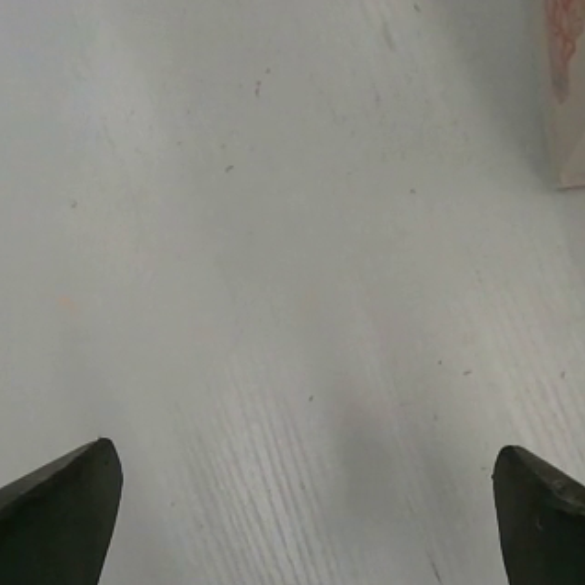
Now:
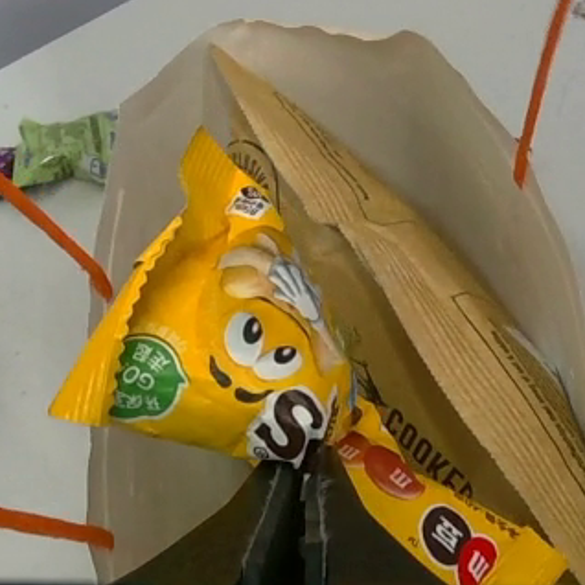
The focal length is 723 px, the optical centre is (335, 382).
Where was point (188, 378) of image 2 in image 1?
out of view
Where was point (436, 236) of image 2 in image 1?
out of view
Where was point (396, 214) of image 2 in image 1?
out of view
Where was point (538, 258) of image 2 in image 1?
out of view
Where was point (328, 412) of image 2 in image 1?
moved
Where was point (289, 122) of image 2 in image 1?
out of view
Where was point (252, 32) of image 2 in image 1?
out of view
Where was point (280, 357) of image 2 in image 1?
out of view
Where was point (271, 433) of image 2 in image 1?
moved
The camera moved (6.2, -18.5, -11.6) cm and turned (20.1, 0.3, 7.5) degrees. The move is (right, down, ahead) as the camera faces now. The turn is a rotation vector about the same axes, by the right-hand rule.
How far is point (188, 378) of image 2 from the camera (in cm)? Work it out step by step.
Same point in image 1: out of view, so can't triangulate
Depth by eye ~ 12.1 cm
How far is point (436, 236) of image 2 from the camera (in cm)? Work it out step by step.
Same point in image 1: out of view, so can't triangulate
Depth by eye ~ 22.2 cm
